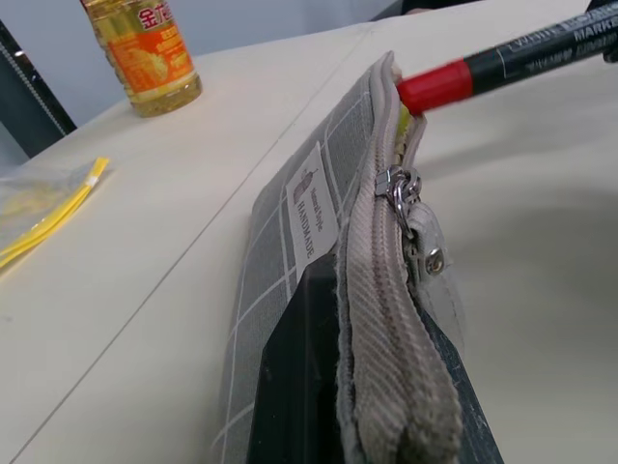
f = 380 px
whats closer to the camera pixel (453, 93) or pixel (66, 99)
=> Pixel (453, 93).
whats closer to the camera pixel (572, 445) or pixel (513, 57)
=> Pixel (572, 445).
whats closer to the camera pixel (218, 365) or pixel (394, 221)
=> Pixel (394, 221).
